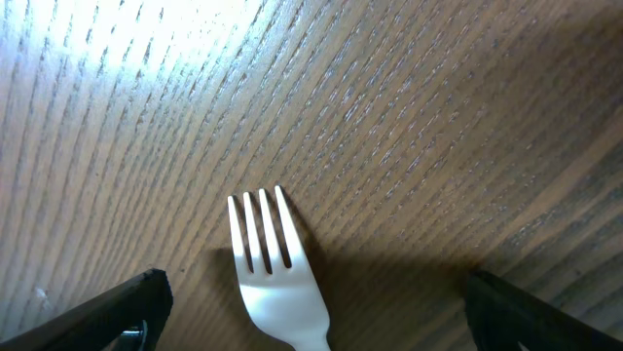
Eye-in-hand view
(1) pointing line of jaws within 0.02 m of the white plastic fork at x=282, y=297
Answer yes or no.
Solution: Yes.
